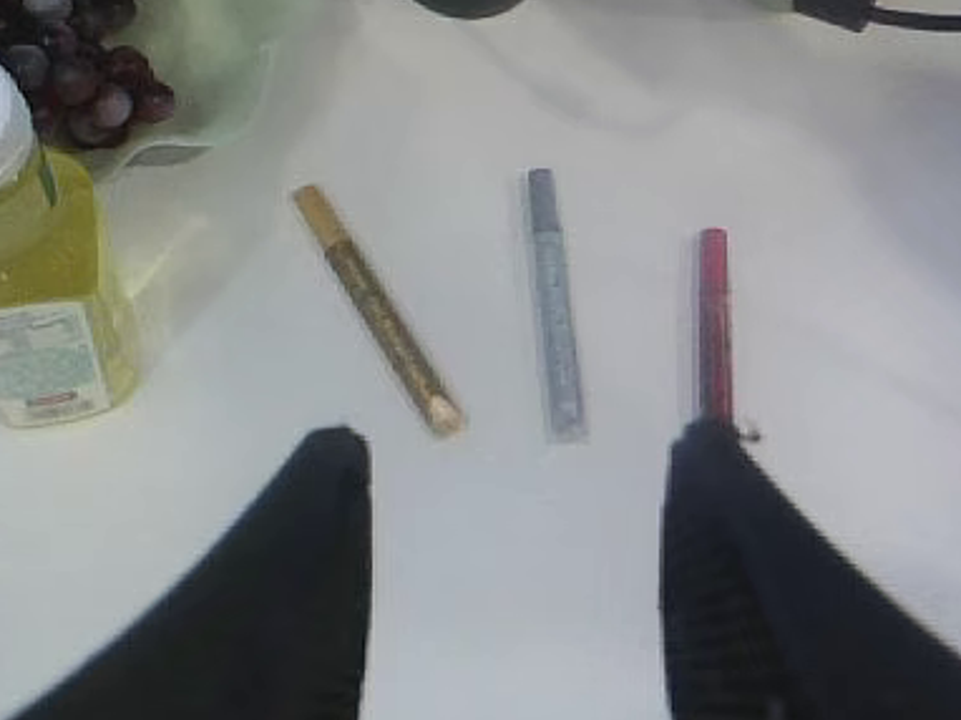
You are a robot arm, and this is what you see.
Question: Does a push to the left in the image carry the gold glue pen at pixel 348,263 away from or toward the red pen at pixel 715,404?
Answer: Away from

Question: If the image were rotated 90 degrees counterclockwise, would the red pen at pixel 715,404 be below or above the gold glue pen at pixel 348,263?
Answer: Above

